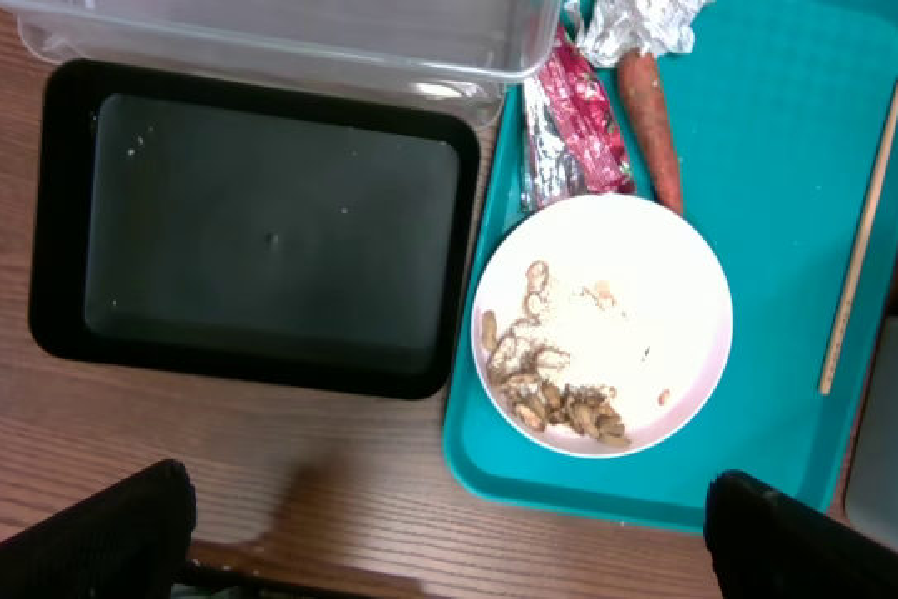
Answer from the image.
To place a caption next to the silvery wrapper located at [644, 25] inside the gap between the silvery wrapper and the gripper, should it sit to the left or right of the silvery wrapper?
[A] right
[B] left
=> [B] left
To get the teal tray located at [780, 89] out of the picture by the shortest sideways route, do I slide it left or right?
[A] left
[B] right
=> [B] right
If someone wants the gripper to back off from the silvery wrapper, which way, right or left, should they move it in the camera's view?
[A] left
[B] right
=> [A] left
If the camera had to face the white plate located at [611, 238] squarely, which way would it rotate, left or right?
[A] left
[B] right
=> [B] right
